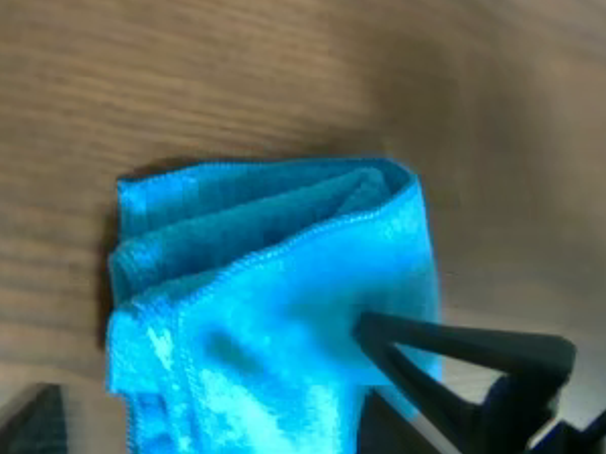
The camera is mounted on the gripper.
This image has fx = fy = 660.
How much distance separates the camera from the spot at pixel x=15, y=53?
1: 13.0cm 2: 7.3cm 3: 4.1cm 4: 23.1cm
4
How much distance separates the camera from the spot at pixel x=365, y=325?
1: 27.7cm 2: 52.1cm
1
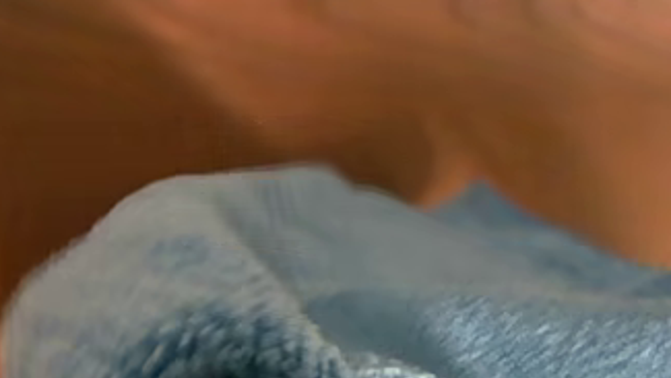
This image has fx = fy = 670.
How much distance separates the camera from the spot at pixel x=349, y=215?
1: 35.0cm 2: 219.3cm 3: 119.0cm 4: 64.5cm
1
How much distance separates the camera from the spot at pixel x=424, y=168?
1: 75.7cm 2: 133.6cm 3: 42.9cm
3
